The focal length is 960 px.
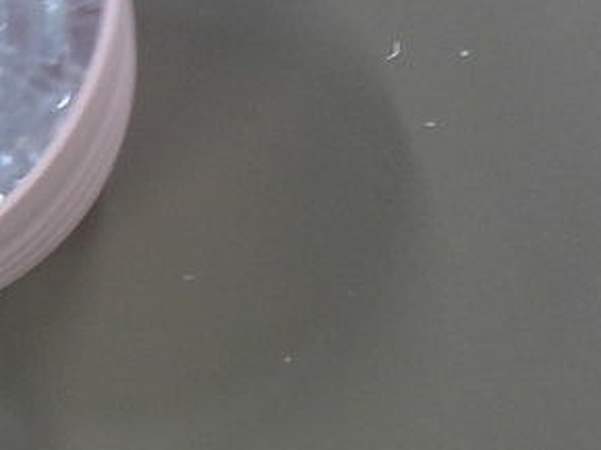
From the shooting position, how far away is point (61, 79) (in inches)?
12.59

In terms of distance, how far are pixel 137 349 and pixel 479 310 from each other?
0.12m

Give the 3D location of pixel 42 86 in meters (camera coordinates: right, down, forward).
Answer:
(-0.085, -0.045, 0.321)

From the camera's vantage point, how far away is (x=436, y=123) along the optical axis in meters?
0.36

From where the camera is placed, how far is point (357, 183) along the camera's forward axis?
36.1 centimetres

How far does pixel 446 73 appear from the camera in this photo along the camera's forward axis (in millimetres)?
372

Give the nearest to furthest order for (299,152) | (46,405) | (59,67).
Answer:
1. (59,67)
2. (46,405)
3. (299,152)

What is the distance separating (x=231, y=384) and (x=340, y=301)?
1.94 inches

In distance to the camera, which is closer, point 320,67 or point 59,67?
point 59,67

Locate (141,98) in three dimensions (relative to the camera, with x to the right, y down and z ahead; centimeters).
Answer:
(-6.3, -5.0, 38.8)

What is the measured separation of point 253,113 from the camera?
1.240ft

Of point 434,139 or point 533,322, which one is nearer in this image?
point 533,322

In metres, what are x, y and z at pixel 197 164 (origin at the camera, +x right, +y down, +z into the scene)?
(-0.039, -0.023, 0.373)

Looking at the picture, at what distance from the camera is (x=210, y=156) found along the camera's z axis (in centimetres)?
37.4

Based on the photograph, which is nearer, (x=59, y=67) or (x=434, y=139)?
(x=59, y=67)

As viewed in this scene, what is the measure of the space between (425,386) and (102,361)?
0.12 meters

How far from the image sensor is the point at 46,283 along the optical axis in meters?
0.36

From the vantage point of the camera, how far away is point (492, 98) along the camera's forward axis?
0.37 meters

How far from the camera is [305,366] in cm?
33.8

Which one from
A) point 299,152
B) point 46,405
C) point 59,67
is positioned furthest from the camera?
point 299,152

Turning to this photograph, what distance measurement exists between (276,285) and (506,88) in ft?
0.37

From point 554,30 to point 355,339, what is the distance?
141 millimetres

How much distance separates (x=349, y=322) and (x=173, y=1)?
156 mm
